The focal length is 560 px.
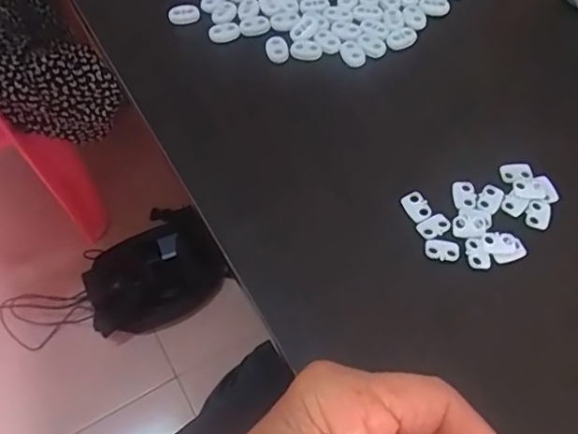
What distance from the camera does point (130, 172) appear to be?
1.079 metres

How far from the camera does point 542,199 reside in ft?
1.081

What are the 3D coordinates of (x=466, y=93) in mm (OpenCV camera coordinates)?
(120, -84, 378)

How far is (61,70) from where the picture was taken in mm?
899

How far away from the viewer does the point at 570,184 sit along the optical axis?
13.19 inches

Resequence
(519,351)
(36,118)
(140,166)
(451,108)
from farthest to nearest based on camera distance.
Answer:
(140,166) > (36,118) > (451,108) > (519,351)

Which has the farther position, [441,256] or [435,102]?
[435,102]

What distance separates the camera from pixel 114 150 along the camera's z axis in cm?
103.4

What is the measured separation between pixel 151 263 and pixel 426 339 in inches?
34.19

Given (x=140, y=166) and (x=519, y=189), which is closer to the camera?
(x=519, y=189)

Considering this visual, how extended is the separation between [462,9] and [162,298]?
812 millimetres

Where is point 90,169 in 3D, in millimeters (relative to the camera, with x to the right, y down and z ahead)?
(-377, -90, 1057)

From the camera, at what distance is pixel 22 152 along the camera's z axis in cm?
97.3

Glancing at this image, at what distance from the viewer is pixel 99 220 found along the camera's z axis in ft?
3.753

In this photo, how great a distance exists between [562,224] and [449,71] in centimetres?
13.1

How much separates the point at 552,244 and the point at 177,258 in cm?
87.9

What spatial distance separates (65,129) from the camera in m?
0.963

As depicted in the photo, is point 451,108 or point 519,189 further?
point 451,108

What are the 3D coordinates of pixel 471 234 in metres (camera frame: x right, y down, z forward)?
(0.104, 0.010, 0.317)

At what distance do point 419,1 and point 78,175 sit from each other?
809 millimetres

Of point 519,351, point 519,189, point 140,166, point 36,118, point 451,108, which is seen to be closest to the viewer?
point 519,351

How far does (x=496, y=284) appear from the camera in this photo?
0.308 m

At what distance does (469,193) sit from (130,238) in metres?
0.934
